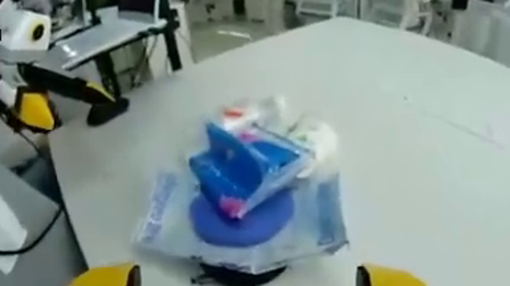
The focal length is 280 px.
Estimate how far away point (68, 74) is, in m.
0.30
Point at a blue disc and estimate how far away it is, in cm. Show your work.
Pixel: (269, 217)
Edges: (191, 222), (292, 216)
Size in pixels = sqrt((292 - 191)**2 + (222 - 216)**2) = 101 px
Physical size ~ 10.4 cm
Distance from the camera = focal length * physical size / size in pixels = 280 * 10.4 / 101 = 28.8 cm
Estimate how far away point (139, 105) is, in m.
0.58
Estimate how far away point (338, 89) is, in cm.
54.6
